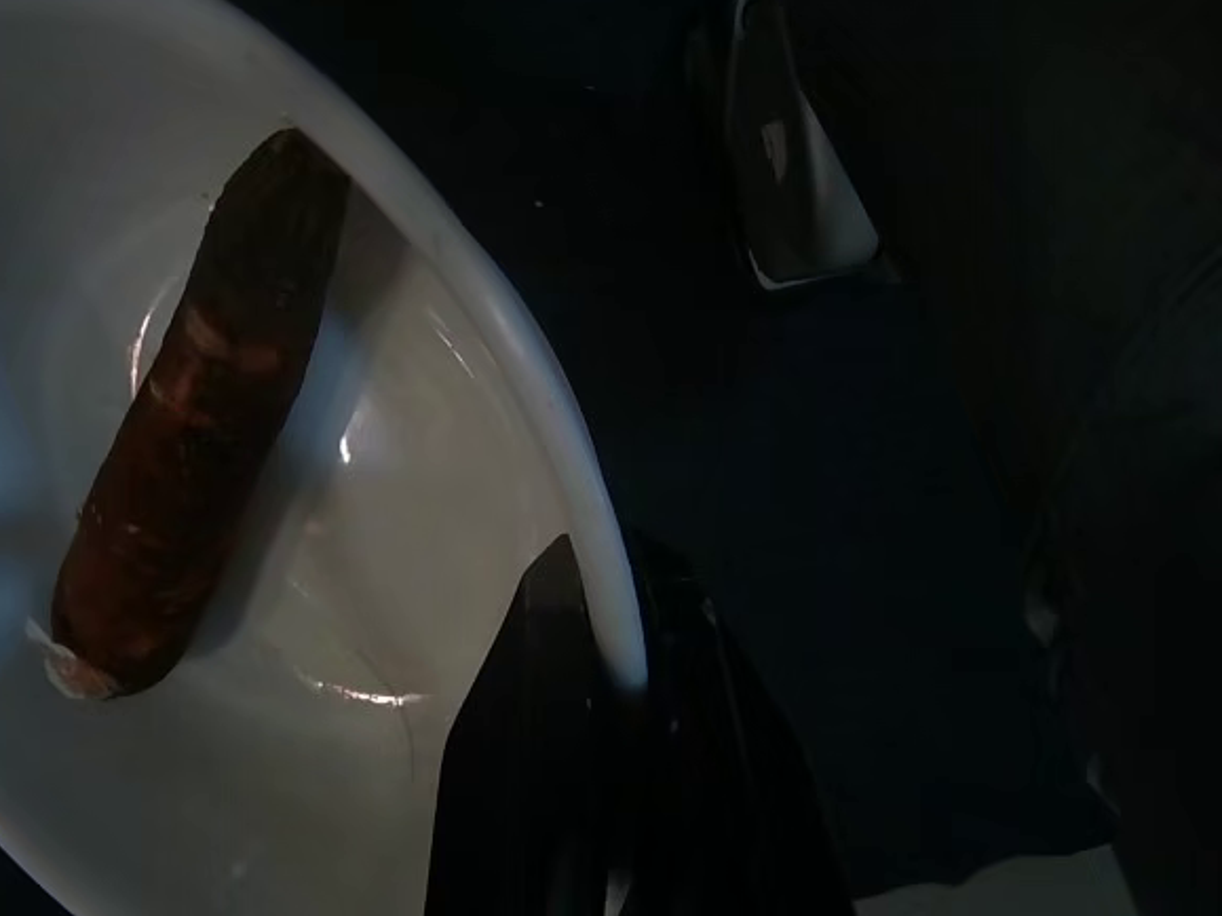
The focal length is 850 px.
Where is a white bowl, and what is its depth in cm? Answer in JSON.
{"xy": [231, 817], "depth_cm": 14.8}
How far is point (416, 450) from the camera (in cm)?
12.7
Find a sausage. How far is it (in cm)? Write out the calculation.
Pixel: (159, 520)
Endpoints: (137, 392), (269, 450)
Size in the image = sqrt((269 - 137)^2 + (450 - 392)^2) = 144 px
Real size: about 2.0 cm
Distance = focal length * real size / size in the image = 850 * 2.0 / 144 = 11.8 cm
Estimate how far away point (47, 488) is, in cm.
15.3
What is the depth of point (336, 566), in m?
0.142
